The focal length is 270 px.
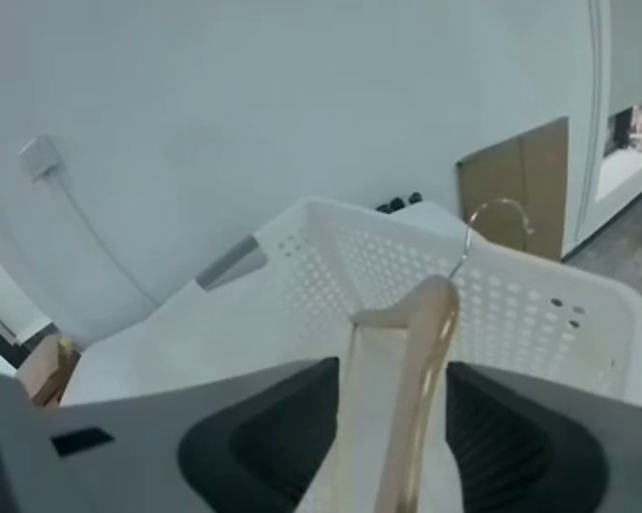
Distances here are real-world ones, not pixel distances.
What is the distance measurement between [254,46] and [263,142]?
229 millimetres

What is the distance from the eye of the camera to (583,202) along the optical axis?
3.509ft

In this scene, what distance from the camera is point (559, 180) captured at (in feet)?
2.989

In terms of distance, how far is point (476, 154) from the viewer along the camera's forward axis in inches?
30.72

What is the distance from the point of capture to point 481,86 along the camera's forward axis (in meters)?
0.653

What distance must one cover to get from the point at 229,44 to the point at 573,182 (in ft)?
5.139

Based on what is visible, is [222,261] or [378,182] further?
[378,182]

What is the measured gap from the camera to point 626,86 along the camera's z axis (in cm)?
87.5

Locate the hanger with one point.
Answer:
[423, 325]

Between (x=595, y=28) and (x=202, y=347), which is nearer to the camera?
(x=202, y=347)

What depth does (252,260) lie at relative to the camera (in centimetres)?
33.5

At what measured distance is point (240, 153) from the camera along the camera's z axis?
2.206 ft

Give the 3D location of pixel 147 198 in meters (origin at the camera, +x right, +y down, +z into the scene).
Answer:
(-0.458, -0.138, 0.690)

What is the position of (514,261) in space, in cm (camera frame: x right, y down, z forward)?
(13.2, 0.7, 15.9)

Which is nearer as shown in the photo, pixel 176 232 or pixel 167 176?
pixel 167 176

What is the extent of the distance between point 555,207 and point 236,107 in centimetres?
139.7

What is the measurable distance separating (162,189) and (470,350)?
759 mm

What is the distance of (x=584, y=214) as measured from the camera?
3.630 ft

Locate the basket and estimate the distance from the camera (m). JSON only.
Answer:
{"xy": [537, 307], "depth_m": 0.159}
